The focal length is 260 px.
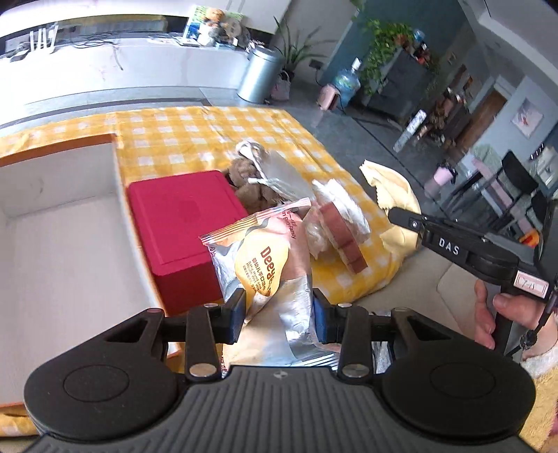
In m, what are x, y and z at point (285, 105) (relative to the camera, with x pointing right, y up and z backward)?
(0.039, 0.986, -1.863)

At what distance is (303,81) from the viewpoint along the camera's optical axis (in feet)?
7.583

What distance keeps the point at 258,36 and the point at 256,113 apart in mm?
1573

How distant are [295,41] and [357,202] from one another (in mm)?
2032

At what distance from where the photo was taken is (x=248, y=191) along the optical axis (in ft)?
1.317

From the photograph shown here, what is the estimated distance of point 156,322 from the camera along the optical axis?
8.2 centimetres

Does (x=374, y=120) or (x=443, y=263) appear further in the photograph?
(x=374, y=120)

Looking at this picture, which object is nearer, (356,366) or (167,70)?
(356,366)

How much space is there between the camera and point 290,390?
0.180 feet

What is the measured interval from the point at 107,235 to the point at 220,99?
1549 millimetres

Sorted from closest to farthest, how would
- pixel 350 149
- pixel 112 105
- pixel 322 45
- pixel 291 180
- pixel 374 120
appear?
pixel 291 180, pixel 112 105, pixel 350 149, pixel 322 45, pixel 374 120

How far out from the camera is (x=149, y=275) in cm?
19.1

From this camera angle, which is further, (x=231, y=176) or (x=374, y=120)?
(x=374, y=120)

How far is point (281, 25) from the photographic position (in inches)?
64.79

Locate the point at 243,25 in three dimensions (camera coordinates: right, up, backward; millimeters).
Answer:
(-277, 1571, -1508)

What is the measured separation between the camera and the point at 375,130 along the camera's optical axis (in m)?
2.464

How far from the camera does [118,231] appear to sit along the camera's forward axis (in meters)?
0.310

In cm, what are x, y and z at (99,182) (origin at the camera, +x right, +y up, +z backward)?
(-26.3, 7.3, -30.9)

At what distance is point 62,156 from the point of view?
0.238 metres

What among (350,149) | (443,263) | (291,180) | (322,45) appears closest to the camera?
(291,180)

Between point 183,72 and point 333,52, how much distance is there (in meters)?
1.568

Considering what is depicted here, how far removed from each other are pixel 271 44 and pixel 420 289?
84.14 inches

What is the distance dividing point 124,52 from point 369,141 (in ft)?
6.655
